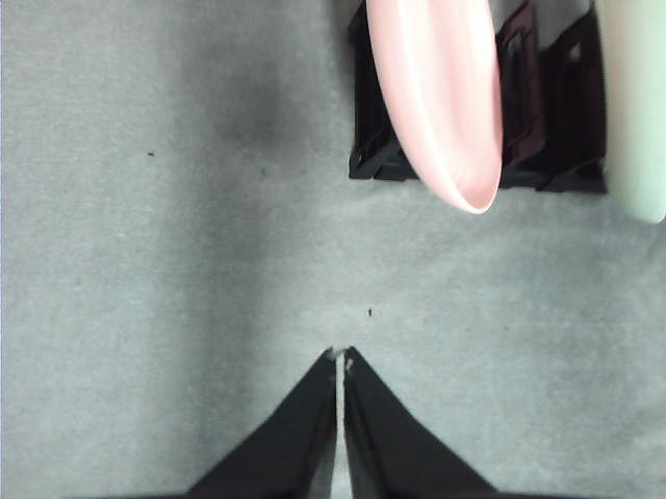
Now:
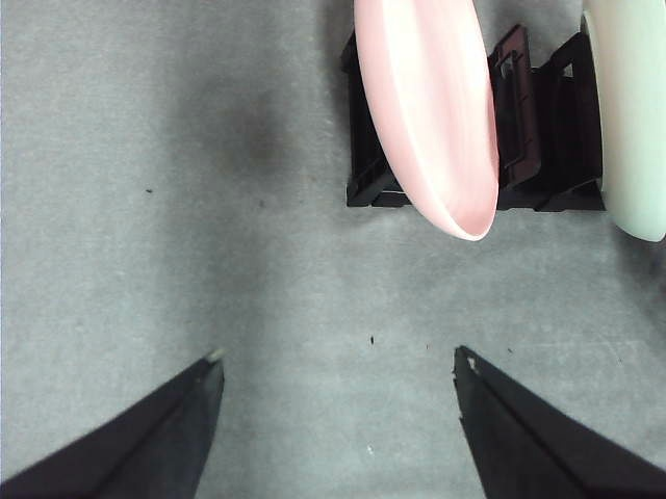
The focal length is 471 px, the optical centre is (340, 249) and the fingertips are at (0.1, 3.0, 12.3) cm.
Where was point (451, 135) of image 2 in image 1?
[456, 110]
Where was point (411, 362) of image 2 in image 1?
[408, 335]
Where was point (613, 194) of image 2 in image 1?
[614, 177]
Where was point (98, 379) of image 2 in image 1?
[96, 339]
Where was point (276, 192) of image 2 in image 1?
[278, 161]
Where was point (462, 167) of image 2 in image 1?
[466, 142]
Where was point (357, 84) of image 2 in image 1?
[363, 56]
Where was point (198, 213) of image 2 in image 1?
[199, 179]
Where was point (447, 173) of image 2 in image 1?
[452, 146]
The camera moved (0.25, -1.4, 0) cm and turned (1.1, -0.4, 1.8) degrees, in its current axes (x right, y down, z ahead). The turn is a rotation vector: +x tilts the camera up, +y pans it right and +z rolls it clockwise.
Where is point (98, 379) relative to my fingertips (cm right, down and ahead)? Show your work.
Match in image 1: (96, 339)
Lens distortion: small
With the camera's turn undone = (96, 339) rotated by (-1.1, 0.4, -1.8) degrees = (102, 356)
Shift in y = 356 − 379 = -23 px
Pixels from centre = 356 − 249 = 107 px
Depth = (focal length × move down − pixels from centre × move ahead) ÷ shift = (471 × (-1.4) − 107 × 0) ÷ (-23) = (-659.4 − 0) ÷ (-23) = -659.4 ÷ (-23) = 28.7 cm
Right of the camera = (x − centre x) × depth ÷ focal length = (98 − 340) × 28.7 ÷ 471 = -14.7 cm
Down from the camera = (y − centre y) × depth ÷ focal length = (379 − 249) × 28.7 ÷ 471 = 7.9 cm
Offset = (right, down, depth) − fingertips = (-14.7, 7.9, 28.7) − (0.1, 3.0, 12.3) = (-14.8, 4.9, 16.4) cm
Between the fingers? no
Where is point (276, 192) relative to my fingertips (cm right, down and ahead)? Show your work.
Match in image 1: (278, 161)
Lens distortion: small
With the camera's turn undone = (278, 161) rotated by (-1.1, 0.4, -1.8) degrees = (279, 172)
Shift in y = 172 − 192 = -20 px
Pixels from centre = 172 − 249 = -77 px
Depth = (focal length × move down − pixels from centre × move ahead) ÷ shift = (471 × (-1.4) − (-77) × 0) ÷ (-20) = (-659.4 − 0) ÷ (-20) = -659.4 ÷ (-20) = 33.0 cm
Right of the camera = (x − centre x) × depth ÷ focal length = (276 − 340) × 33.0 ÷ 471 = -4.5 cm
Down from the camera = (y − centre y) × depth ÷ focal length = (192 − 249) × 33.0 ÷ 471 = -4.0 cm
Offset = (right, down, depth) − fingertips = (-4.5, -4.0, 33.0) − (0.1, 3.0, 12.3) = (-4.6, -7.0, 20.7) cm
Between the fingers? no
